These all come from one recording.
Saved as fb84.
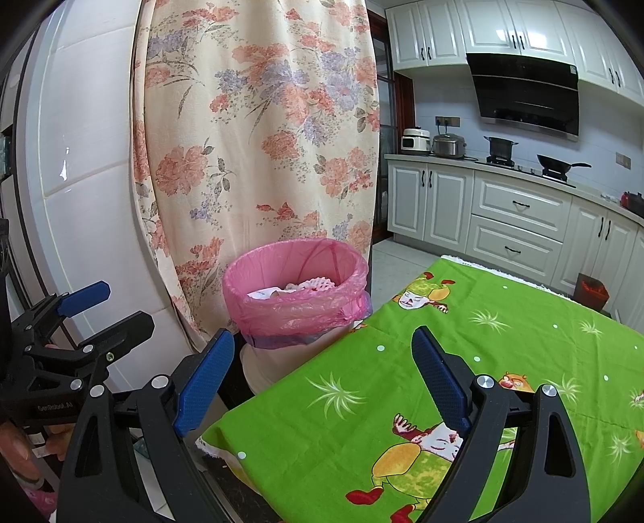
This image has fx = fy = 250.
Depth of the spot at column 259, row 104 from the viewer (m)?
0.450 m

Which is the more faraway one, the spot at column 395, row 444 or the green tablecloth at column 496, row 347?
The green tablecloth at column 496, row 347

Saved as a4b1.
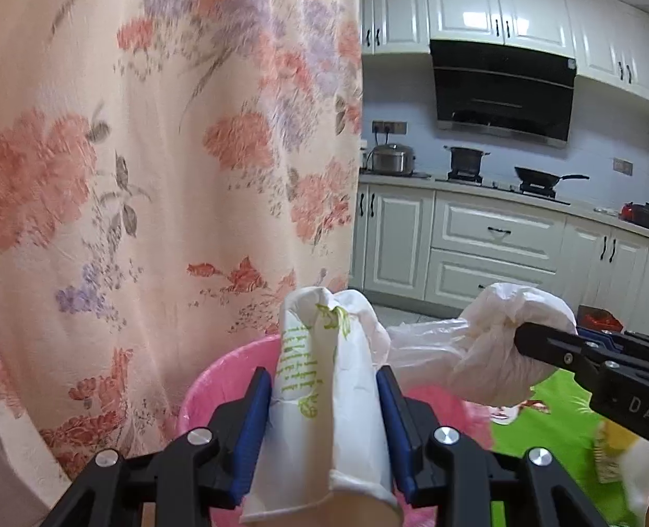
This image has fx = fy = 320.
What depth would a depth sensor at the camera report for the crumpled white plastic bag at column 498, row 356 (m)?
0.149 m

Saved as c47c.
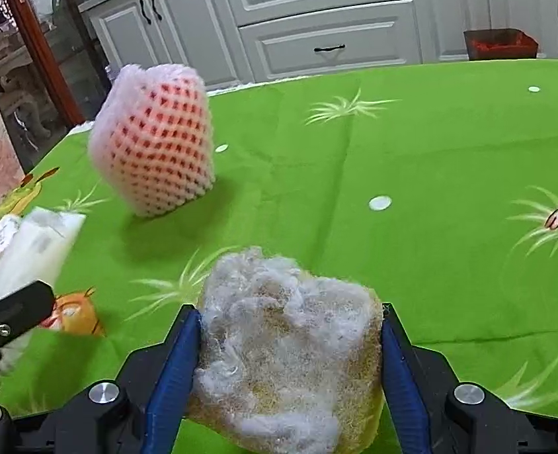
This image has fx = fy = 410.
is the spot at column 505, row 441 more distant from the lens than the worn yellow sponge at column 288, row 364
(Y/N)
N

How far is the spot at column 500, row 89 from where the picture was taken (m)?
0.293 m

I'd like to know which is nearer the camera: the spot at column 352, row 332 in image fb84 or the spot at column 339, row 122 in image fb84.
The spot at column 352, row 332 in image fb84

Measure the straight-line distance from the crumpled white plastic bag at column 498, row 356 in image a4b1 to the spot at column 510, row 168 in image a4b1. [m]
2.153 m

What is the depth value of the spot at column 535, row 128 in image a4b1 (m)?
1.604 m

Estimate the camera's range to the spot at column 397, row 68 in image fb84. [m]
1.609 m

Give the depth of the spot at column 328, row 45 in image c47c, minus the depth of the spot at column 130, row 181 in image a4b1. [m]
1.288 m

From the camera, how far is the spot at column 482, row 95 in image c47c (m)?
0.290 m

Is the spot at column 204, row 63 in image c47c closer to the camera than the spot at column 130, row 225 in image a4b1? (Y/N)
N

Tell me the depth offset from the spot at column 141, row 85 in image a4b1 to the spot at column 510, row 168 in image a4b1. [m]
1.604 m

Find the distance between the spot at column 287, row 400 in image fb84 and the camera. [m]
0.272 m

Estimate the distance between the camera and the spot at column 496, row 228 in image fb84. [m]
1.406 m

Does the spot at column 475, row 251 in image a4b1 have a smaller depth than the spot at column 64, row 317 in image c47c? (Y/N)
N

